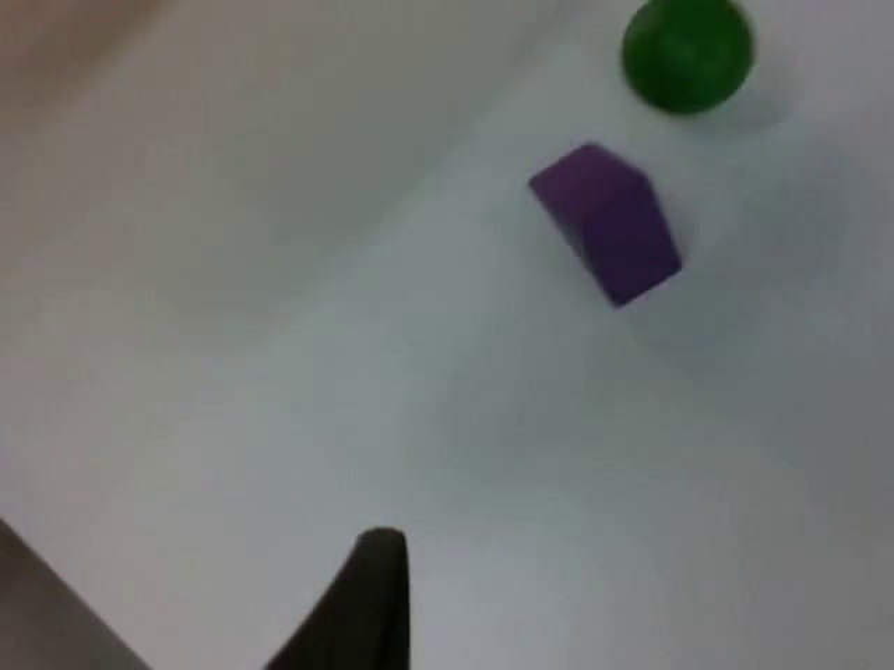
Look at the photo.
**I'd like the real length of the block, please. Measure in meters. Format: JSON**
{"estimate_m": 0.058}

**Jaw opening for the block in meters? Format: JSON**
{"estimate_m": 0.032}

**For this image, determine the depth of the block. Measure in meters. Format: JSON**
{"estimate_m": 0.287}

